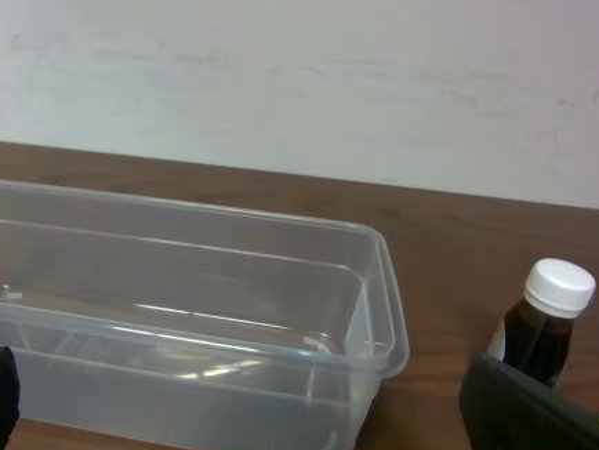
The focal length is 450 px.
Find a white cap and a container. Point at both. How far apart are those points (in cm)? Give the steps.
White cap: pixel (561, 285), depth: about 23.9 cm
Container: pixel (198, 322), depth: about 35.5 cm
Offset across the image: about 21.0 cm
Depth offset = 35.5 - 23.9 = 11.6 cm
Total distance = sqrt(offset across the image^2 + depth offset^2) = sqrt(21.0^2 + 11.6^2) = 24.0 cm
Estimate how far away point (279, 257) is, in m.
0.32
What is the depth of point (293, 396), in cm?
21.2
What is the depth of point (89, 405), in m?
0.25
